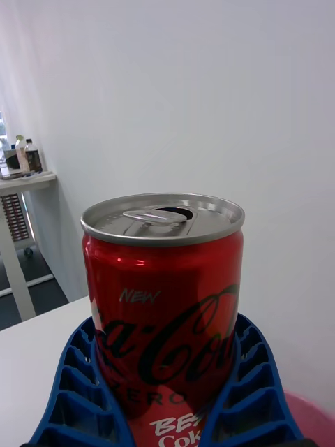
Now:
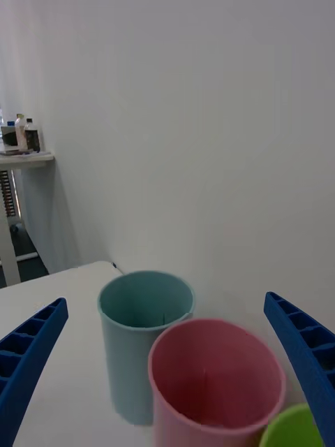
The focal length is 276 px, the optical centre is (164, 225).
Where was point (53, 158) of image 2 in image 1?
[55, 178]
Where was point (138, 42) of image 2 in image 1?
[127, 30]
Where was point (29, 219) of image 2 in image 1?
[42, 241]
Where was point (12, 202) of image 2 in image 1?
[25, 225]
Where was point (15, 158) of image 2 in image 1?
[16, 182]
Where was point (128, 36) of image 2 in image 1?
[116, 26]
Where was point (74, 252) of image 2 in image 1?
[86, 275]
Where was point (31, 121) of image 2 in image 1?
[30, 141]
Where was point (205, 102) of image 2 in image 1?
[218, 87]
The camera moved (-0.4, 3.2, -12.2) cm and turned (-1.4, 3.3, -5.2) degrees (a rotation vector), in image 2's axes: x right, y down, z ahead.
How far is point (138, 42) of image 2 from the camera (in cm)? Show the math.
In image 1: (127, 30)
Lens distortion: too large to triangulate
Depth by eye ≈ 61.8 cm
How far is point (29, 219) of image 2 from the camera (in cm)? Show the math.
In image 1: (42, 241)
Lens distortion: small
With the camera's turn undone = (42, 241) rotated by (1.4, -3.3, 5.2) degrees = (22, 222)
Disparity in x = 22 - 29 = -7 px, too small to triangulate
Depth by eye ≈ 257.0 cm
